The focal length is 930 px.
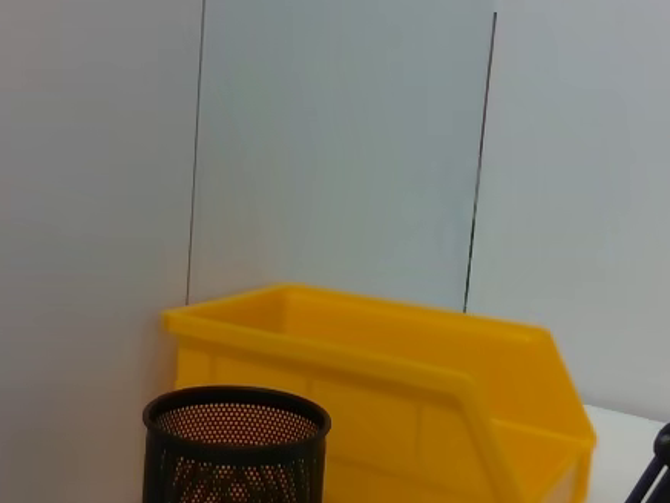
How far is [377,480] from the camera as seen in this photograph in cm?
47.9

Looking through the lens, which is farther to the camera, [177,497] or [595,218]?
[595,218]

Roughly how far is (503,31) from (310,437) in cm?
57.6

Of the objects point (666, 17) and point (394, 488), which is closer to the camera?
point (394, 488)

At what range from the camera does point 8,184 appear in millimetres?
436

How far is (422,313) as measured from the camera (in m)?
0.60

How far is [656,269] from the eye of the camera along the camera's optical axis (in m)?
0.82

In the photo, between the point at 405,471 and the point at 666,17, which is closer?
the point at 405,471

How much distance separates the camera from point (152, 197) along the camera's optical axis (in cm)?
52.3

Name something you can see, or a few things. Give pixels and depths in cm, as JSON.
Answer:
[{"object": "bin", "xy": [428, 434], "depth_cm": 46.0}, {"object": "pen holder", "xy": [232, 494], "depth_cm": 37.9}]

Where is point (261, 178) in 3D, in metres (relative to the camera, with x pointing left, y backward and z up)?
(0.048, -0.610, 0.048)

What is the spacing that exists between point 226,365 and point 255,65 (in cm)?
19.5

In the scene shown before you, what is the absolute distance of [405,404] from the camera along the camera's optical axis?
46.3 cm

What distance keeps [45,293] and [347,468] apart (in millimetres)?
178

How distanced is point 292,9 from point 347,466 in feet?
0.98

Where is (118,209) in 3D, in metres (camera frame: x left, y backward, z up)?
(0.117, -0.501, 0.023)

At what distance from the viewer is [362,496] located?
48.5 cm

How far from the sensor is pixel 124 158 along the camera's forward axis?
0.50 meters
